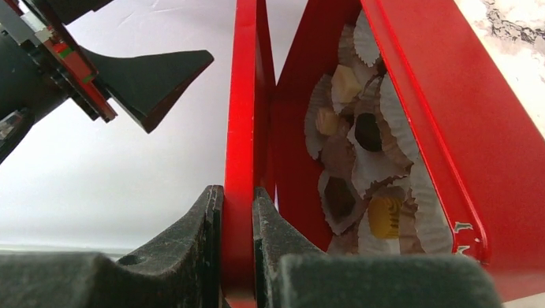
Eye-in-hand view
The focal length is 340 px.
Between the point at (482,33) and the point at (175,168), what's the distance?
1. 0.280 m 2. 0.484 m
2
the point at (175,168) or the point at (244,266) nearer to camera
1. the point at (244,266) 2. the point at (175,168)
1
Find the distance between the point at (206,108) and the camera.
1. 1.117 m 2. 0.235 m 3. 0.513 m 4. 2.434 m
3
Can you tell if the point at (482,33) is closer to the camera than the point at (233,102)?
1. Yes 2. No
2
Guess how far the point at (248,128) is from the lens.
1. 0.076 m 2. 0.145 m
2
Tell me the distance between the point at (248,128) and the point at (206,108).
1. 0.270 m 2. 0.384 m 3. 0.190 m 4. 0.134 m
2
